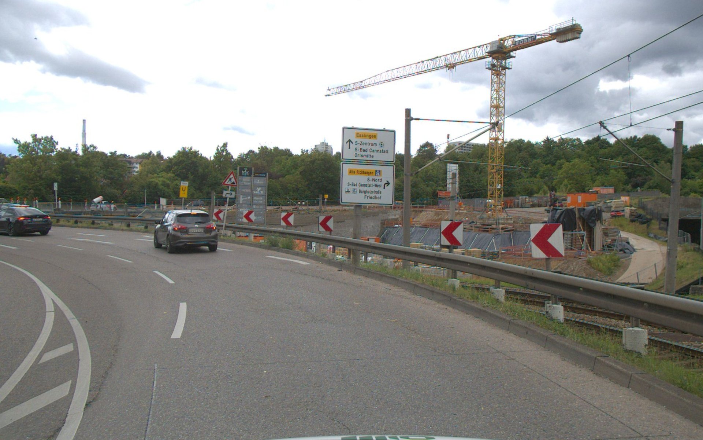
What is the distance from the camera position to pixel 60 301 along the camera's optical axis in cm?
1065

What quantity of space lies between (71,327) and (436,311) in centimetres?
533

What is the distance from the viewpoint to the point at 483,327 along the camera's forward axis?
795 centimetres

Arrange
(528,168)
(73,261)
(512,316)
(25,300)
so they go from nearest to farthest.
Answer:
(512,316) < (25,300) < (73,261) < (528,168)

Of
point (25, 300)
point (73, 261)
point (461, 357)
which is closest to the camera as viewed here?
point (461, 357)

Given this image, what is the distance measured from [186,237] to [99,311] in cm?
1160

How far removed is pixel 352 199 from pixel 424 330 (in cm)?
1090

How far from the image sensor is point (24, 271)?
16211 millimetres

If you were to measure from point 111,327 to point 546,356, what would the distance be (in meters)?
5.79

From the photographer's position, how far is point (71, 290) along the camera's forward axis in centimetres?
1225

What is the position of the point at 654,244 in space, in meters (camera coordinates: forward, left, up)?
(79.02, -39.78, -3.54)

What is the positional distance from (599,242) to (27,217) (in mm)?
58816

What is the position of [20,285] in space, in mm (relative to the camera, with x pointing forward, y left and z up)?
(13190, 7519, -1459)

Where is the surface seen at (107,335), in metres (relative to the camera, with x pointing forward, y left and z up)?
(7.65, 3.24, -1.46)

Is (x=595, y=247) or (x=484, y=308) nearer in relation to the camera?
(x=484, y=308)

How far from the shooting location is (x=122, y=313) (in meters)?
9.31

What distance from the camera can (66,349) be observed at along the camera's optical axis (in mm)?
6915

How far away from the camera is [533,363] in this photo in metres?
6.10

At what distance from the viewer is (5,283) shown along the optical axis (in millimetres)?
13539

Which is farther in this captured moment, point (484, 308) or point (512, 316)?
point (484, 308)

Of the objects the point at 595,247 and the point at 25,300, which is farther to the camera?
the point at 595,247

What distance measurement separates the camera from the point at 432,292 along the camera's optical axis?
11.0 meters

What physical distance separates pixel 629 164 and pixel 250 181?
16.6m
